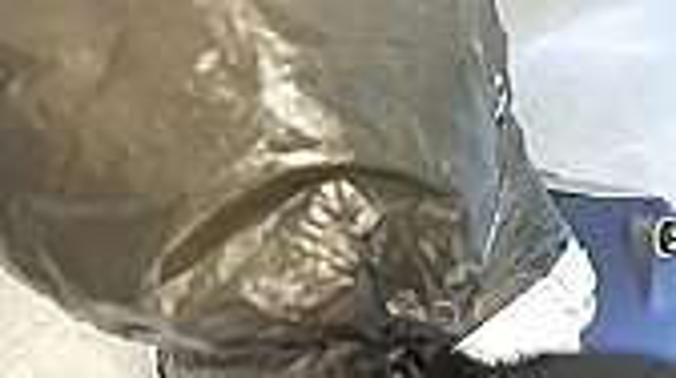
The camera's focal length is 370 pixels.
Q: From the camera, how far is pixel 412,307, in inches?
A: 4.8 in
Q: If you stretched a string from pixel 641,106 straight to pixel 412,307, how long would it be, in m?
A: 1.129 m
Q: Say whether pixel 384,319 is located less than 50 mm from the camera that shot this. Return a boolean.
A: false
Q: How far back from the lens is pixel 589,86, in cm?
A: 86.5 cm
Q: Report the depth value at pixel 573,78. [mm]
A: 848 mm
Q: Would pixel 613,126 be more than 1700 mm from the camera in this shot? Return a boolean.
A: false
